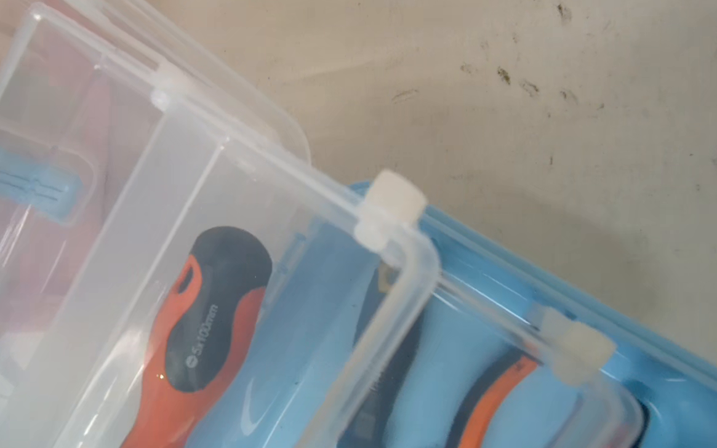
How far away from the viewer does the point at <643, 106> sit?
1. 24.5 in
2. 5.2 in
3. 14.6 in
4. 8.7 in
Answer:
4
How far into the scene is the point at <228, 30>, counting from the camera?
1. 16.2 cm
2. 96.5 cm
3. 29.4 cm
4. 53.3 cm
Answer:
3
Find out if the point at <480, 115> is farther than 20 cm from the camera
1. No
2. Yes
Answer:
2
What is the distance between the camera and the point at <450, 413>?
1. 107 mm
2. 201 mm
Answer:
2
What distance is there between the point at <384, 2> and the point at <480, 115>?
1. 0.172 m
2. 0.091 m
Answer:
2
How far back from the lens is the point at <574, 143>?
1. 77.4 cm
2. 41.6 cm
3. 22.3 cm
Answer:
3
